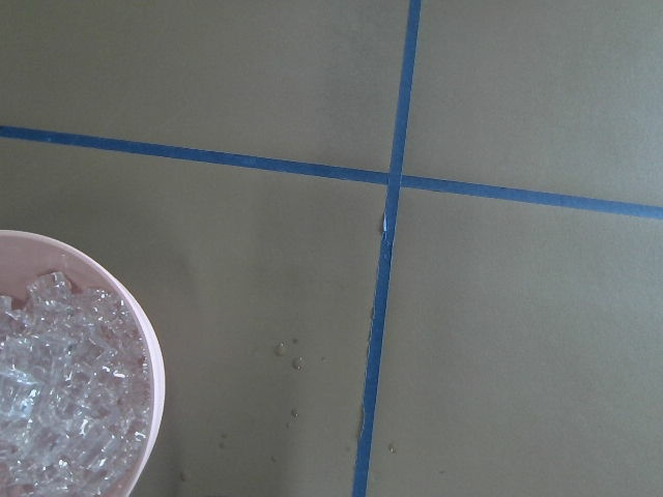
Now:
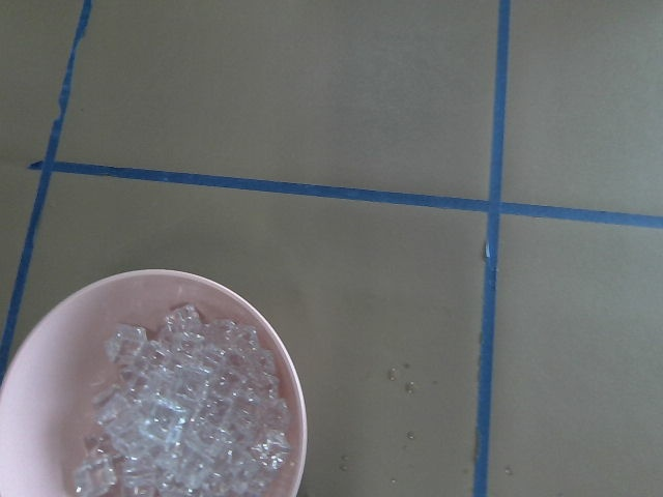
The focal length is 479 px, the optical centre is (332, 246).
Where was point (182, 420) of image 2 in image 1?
[34, 394]
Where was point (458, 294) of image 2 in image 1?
[352, 268]
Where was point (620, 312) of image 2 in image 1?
[514, 290]
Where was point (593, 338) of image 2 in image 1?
[486, 316]
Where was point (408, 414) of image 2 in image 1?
[294, 391]
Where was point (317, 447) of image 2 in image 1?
[197, 425]
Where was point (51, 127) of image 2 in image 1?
out of view
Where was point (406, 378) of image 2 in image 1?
[294, 354]
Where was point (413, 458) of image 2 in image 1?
[297, 436]
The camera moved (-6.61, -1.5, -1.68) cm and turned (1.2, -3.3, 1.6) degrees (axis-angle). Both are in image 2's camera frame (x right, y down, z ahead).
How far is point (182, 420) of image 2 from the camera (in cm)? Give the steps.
Match in image 1: (34, 394)
Lens distortion: small
Corrected for the turn = (34, 394) rotated by (-1.2, 3.3, -1.6) degrees = (73, 408)
Parallax in x = 73 - 182 = -109 px
Pixels from centre = 73 - 332 = -259 px
Depth = (focal length * move right - pixels from centre * move ahead) / parallax = (479 * (-6.61) - (-259) * (-1.68)) / (-109) = (-3166.19 - 435.12) / (-109) = -3601.31 / (-109) = 33.0 cm
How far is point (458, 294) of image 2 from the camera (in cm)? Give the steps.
Match in image 1: (352, 268)
Lens distortion: small
Corrected for the turn = (352, 268) rotated by (-1.2, 3.3, -1.6) degrees = (381, 277)
Parallax in x = 381 - 458 = -77 px
Pixels from centre = 381 - 332 = 49 px
Depth = (focal length * move right - pixels from centre * move ahead) / parallax = (479 * (-6.61) - 49 * (-1.68)) / (-77) = (-3166.19 - (-82.32)) / (-77) = -3083.87 / (-77) = 40.1 cm
